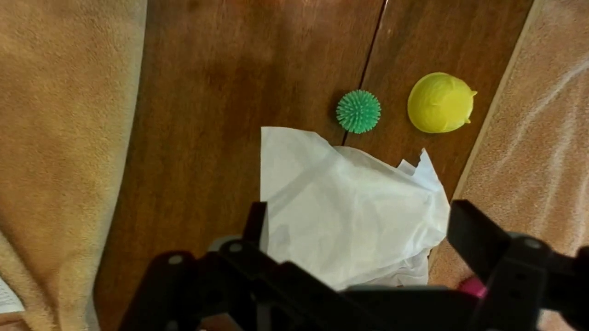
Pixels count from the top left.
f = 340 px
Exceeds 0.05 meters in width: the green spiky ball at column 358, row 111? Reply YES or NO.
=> NO.
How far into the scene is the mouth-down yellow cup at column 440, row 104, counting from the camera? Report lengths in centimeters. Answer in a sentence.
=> The mouth-down yellow cup at column 440, row 104 appears at a camera distance of 30.4 centimeters.
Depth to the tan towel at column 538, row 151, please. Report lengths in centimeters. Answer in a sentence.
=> The distance from the camera to the tan towel at column 538, row 151 is 36.9 centimeters.
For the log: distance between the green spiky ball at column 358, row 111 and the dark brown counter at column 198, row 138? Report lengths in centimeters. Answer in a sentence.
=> The 3D distance between the green spiky ball at column 358, row 111 and the dark brown counter at column 198, row 138 comes to 14.6 centimeters.
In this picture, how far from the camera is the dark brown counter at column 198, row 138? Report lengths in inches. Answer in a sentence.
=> In camera coordinates, the dark brown counter at column 198, row 138 has a depth of 12.1 inches.
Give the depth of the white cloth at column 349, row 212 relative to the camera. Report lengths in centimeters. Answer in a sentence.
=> The white cloth at column 349, row 212 has a depth from the camera of 34.2 centimeters.
